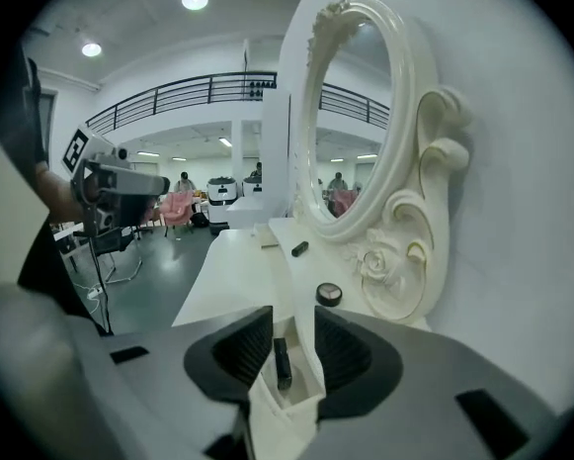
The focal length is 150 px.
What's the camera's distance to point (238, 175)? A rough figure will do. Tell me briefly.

The distance from the camera to point (238, 175) is 3.1 m.

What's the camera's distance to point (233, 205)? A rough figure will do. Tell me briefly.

The distance from the camera to point (233, 205) is 1.7 m.

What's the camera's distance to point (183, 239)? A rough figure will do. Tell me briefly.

The distance from the camera to point (183, 239) is 2.6 m.

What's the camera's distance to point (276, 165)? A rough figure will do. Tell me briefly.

The distance from the camera to point (276, 165) is 1.3 m.

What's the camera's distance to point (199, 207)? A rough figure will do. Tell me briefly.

The distance from the camera to point (199, 207) is 3.4 m.

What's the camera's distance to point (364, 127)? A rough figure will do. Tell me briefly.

The distance from the camera to point (364, 127) is 2.3 m.

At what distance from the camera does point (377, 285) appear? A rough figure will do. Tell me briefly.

From the lens, point (377, 285) is about 0.2 m away.

